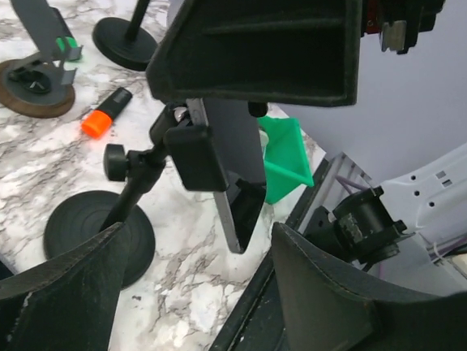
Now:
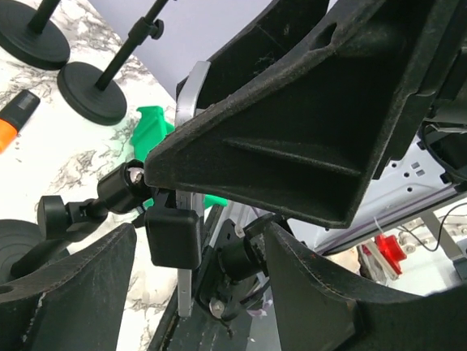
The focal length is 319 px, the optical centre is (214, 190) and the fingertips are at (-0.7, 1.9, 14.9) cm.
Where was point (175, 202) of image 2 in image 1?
[191, 120]
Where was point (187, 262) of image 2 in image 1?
[216, 183]
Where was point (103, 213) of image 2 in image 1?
[160, 159]
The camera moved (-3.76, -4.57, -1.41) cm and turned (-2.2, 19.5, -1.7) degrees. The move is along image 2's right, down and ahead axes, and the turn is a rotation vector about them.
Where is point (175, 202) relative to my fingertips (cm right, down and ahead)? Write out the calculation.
Match in image 1: (191, 120)
Lens distortion: small
With the camera's turn undone = (191, 120) rotated by (2.2, -19.5, 1.7) degrees = (76, 98)
Parallax in y = 98 - 202 = -104 px
Pixels from centre = 98 - 190 = -92 px
Depth = (focal length · move down - pixels from centre · move ahead) / parallax = (319 · (-4.57) - (-92) · (-1.41)) / (-104) = (-1457.83 - 129.72) / (-104) = -1587.55 / (-104) = 15.3 cm
Right of the camera = (x - centre x) · depth / focal length = (175 - 214) · 15.3 / 319 = -1.9 cm
Down from the camera = (y - centre y) · depth / focal length = (202 - 190) · 15.3 / 319 = 0.6 cm
Offset = (right, down, depth) - fingertips = (-1.9, 0.6, 15.3) - (-0.7, 1.9, 14.9) = (-1.2, -1.3, 0.4) cm
If I closed now, would that point be between the fingertips? maybe
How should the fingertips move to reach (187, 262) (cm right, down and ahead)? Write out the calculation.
Match in image 1: (216, 183)
Lens distortion: small
With the camera's turn undone = (216, 183) rotated by (2.2, -19.5, 1.7) degrees = (104, 168)
Parallax in y = 168 - 262 = -94 px
Pixels from centre = 168 - 190 = -22 px
Depth = (focal length · move down - pixels from centre · move ahead) / parallax = (319 · (-4.57) - (-22) · (-1.41)) / (-94) = (-1457.83 - 31.02) / (-94) = -1488.85 / (-94) = 15.8 cm
Right of the camera = (x - centre x) · depth / focal length = (187 - 214) · 15.8 / 319 = -1.3 cm
Down from the camera = (y - centre y) · depth / focal length = (262 - 190) · 15.8 / 319 = 3.6 cm
Offset = (right, down, depth) - fingertips = (-1.3, 3.6, 15.8) - (-0.7, 1.9, 14.9) = (-0.6, 1.7, 0.9) cm
If I closed now, would that point be between the fingertips? no
